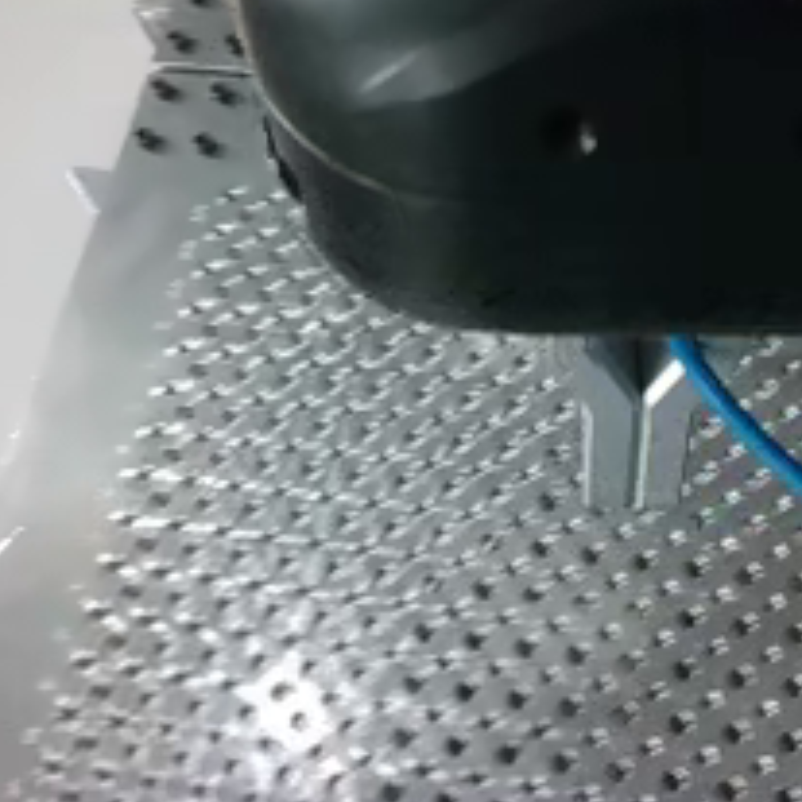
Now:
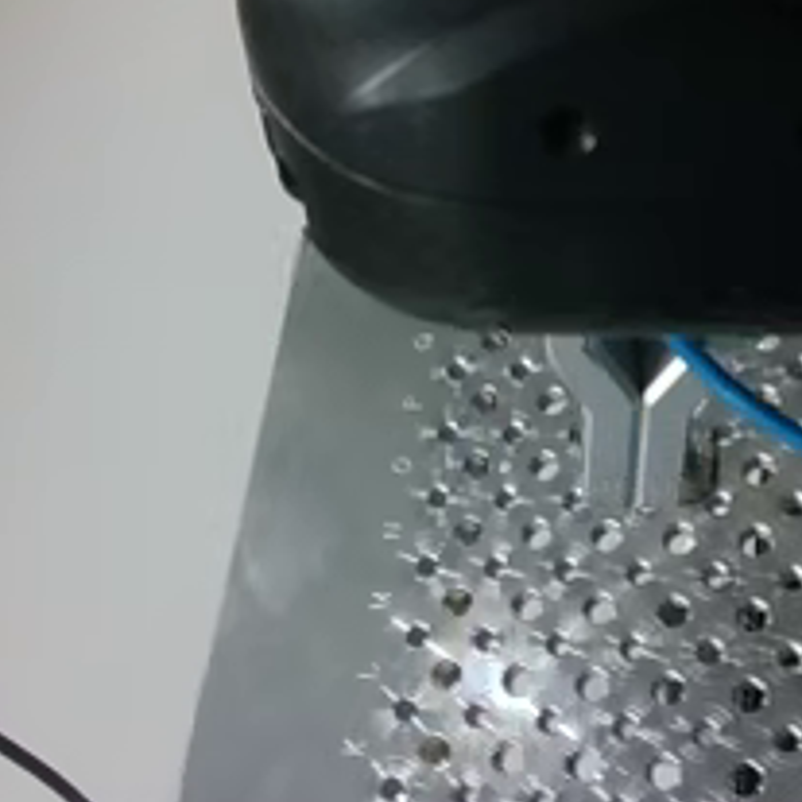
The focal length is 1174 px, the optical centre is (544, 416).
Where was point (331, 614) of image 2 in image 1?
out of view
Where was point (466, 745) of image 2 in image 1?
out of view
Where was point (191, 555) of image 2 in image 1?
out of view
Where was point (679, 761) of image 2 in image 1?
out of view
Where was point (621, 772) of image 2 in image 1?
out of view
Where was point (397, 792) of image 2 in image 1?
out of view
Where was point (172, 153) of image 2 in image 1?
out of view
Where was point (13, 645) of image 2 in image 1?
out of view
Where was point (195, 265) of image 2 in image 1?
out of view
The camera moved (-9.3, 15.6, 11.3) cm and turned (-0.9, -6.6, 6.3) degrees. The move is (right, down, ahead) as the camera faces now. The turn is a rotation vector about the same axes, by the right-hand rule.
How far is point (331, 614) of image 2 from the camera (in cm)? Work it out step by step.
Same point in image 1: out of view, so can't triangulate
Estimated depth ≈ 33.3 cm
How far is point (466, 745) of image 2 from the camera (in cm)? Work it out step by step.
Same point in image 1: out of view, so can't triangulate
Estimated depth ≈ 30.9 cm
